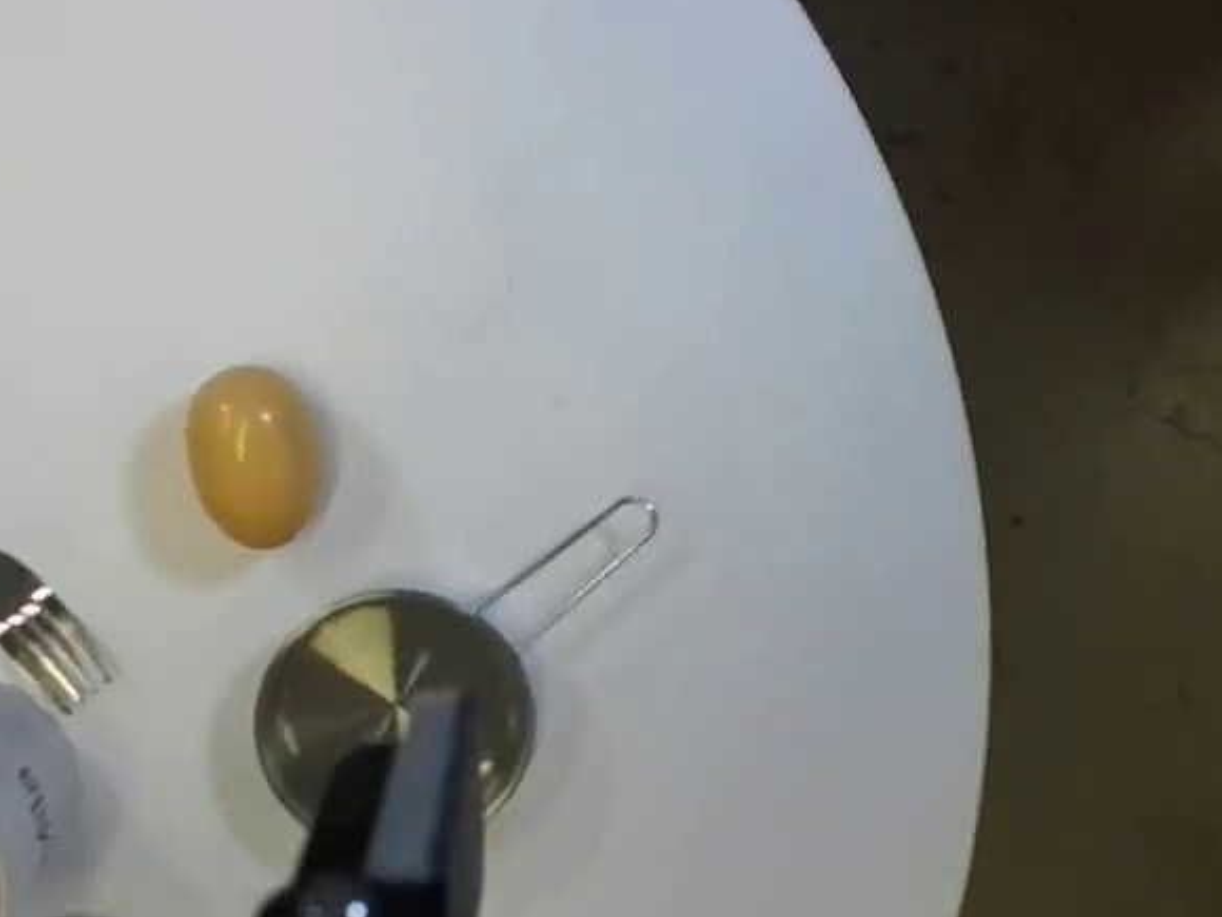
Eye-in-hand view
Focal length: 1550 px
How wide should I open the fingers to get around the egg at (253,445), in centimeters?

Approximately 4.5 cm.

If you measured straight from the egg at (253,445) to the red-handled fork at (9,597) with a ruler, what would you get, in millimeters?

About 122 mm.

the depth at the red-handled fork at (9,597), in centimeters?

Roughly 55.4 cm.

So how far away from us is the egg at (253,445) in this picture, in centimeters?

Approximately 50.4 cm.

